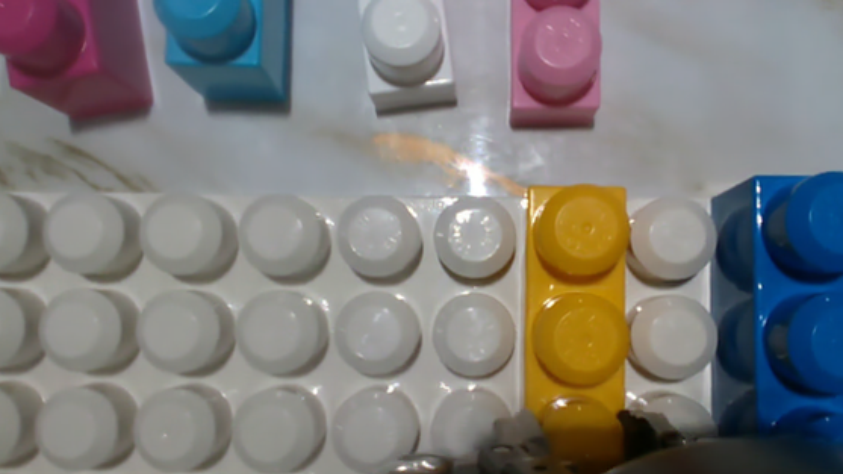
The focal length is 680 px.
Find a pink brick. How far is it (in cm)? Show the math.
Position in the image: (556, 24)
Edges: (512, 63), (598, 63)
Apparent size = 598 - 512 = 86 px
Actual size ~ 2.9 cm
Depth = focal length * actual size / apparent size = 680 * 2.9 / 86 = 22.9 cm
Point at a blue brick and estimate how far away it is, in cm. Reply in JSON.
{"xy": [804, 335], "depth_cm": 18.1}
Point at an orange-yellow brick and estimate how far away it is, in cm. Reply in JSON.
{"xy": [575, 335], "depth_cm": 19.4}
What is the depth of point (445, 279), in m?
0.24
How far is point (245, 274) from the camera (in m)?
0.24
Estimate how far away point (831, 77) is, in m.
0.26
